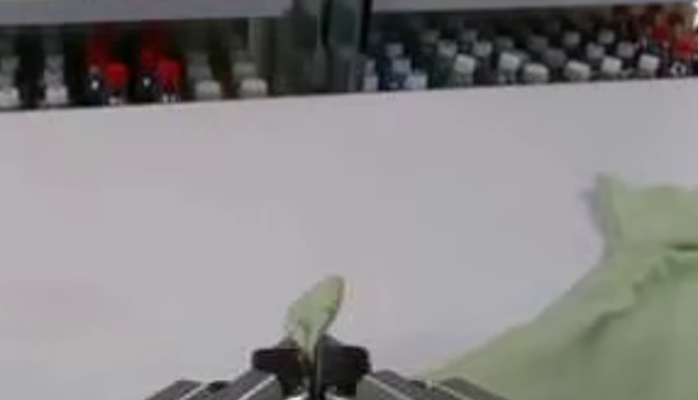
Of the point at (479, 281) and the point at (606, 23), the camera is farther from the point at (606, 23).
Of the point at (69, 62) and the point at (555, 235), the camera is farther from the point at (69, 62).
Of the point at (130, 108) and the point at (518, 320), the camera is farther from the point at (130, 108).
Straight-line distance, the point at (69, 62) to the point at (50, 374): 94.7 cm.
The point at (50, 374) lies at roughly 35.2 cm from the camera.
